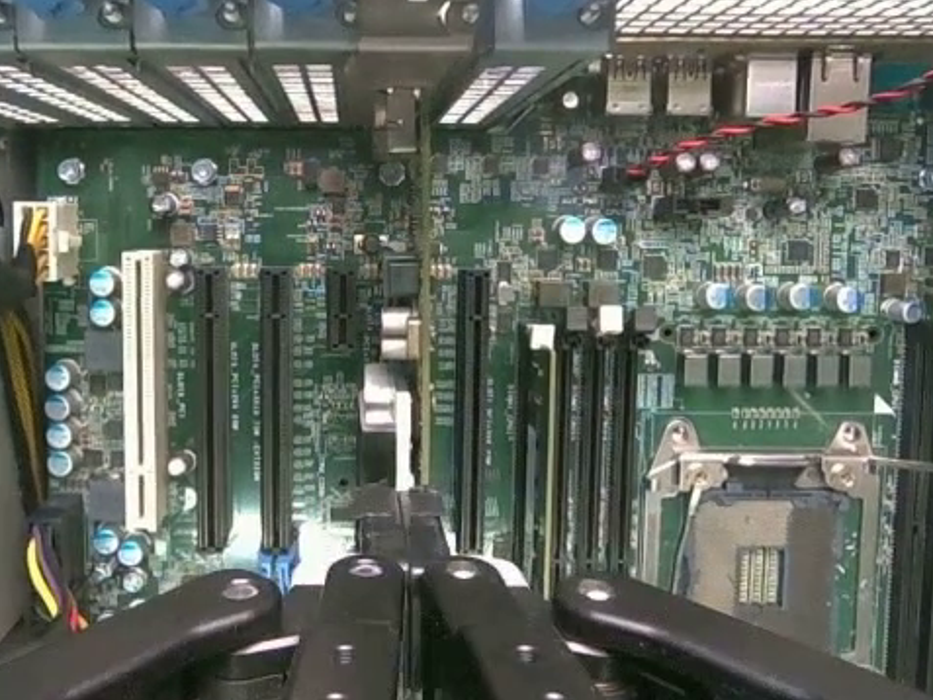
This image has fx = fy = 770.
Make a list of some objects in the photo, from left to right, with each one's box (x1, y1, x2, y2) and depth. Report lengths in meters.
- black yellow cable bundle: [25, 528, 88, 632], 0.208 m
- blue plastic clip: [258, 547, 299, 594], 0.244 m

